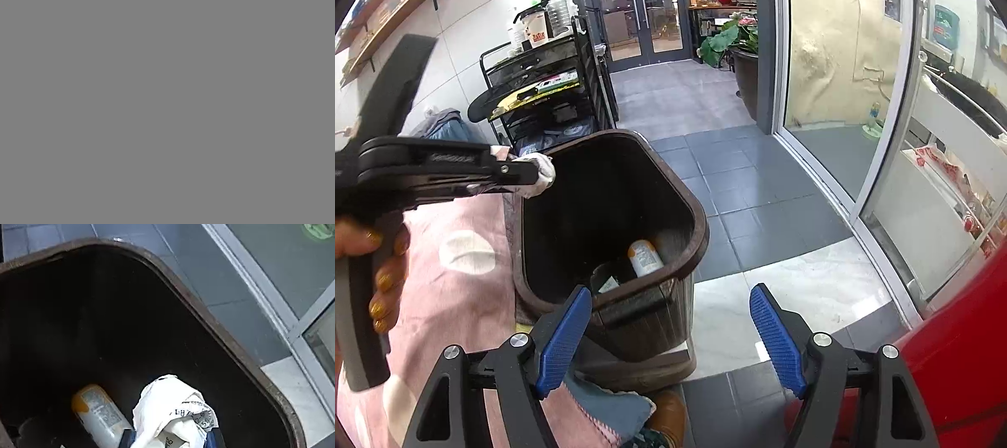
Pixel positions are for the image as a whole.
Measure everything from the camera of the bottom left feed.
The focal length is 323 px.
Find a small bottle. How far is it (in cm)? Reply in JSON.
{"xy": [99, 419], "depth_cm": 45.7}
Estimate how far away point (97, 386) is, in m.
0.48
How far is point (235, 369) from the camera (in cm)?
28.2
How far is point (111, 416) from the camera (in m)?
0.46
